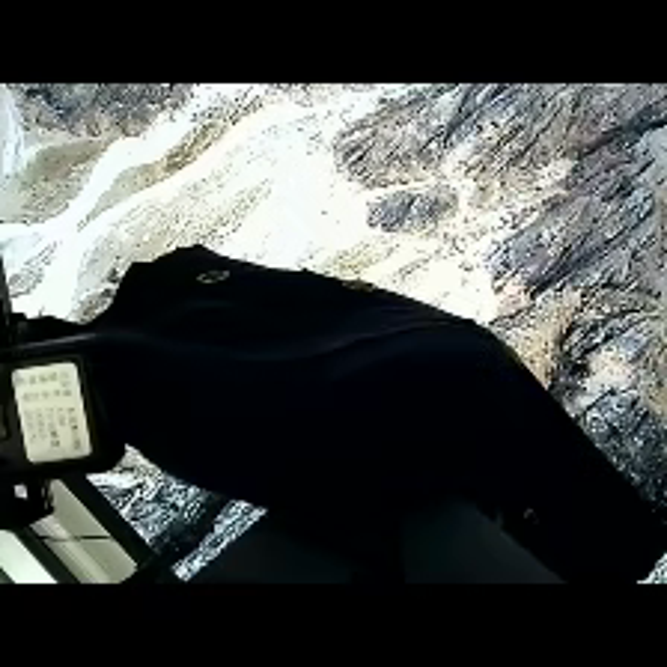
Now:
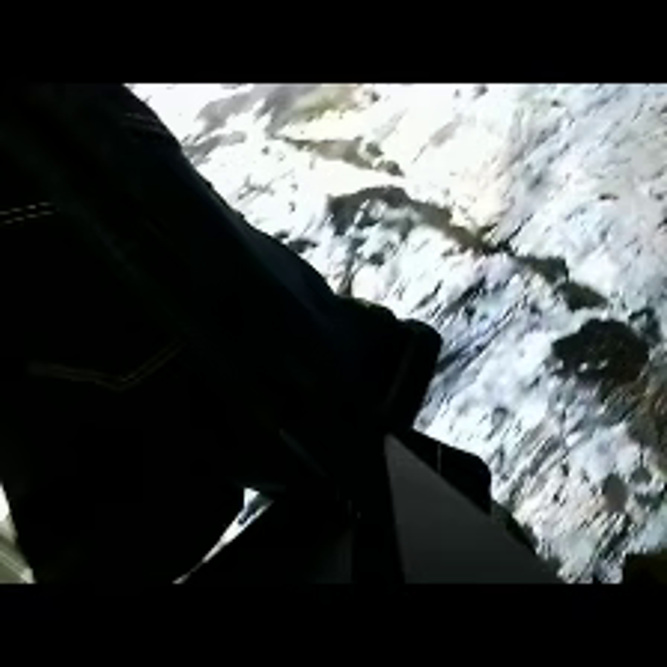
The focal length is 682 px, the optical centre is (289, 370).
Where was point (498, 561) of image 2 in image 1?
on the gripper
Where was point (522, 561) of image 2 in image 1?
on the gripper
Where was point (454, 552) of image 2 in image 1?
on the gripper
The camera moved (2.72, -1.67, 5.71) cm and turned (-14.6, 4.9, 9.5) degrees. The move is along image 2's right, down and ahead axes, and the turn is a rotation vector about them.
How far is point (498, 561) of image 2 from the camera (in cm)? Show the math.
Match in image 1: it moves with the camera, so can't triangulate
Depth ≈ 10.5 cm
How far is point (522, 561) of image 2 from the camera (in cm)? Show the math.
Match in image 1: it moves with the camera, so can't triangulate
Depth ≈ 10.5 cm
